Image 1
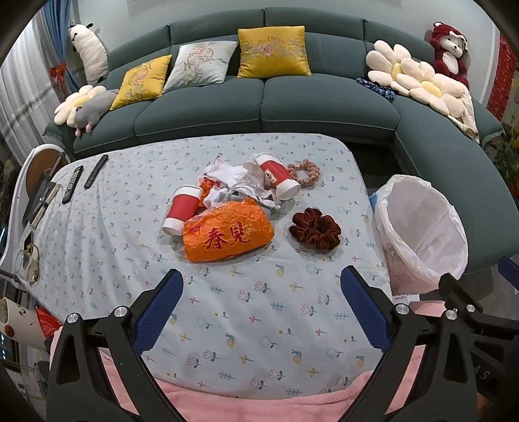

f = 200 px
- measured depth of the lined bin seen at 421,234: 409 millimetres
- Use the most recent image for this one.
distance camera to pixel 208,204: 348 millimetres
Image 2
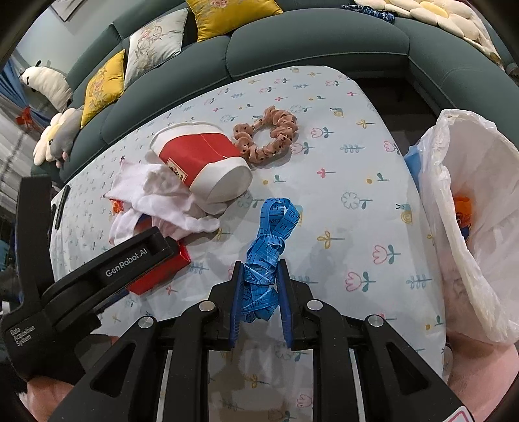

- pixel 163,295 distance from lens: 182 millimetres
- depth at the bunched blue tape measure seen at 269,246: 118 millimetres
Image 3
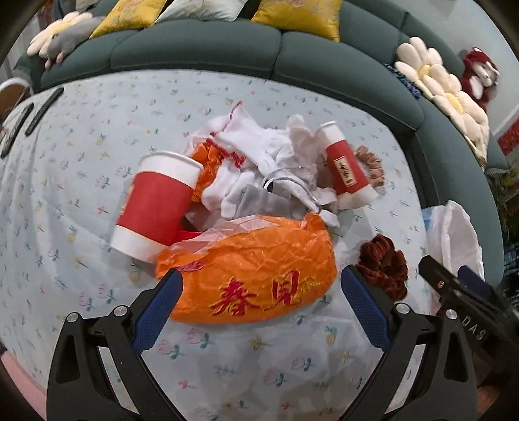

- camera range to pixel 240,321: 136 millimetres
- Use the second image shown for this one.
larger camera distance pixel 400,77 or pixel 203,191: Pixel 400,77
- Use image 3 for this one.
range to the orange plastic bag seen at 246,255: 125 millimetres
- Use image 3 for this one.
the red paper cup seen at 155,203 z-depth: 137 millimetres
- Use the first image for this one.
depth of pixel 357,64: 956 millimetres
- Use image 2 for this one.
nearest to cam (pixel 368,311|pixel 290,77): Pixel 368,311
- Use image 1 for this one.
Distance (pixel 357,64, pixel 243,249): 1396 millimetres
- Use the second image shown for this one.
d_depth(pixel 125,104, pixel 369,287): 528 millimetres
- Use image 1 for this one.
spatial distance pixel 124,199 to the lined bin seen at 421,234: 787 millimetres
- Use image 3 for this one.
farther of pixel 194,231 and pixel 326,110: Pixel 326,110
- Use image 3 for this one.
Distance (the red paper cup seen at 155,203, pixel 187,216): 39 millimetres
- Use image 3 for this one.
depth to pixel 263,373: 134 millimetres
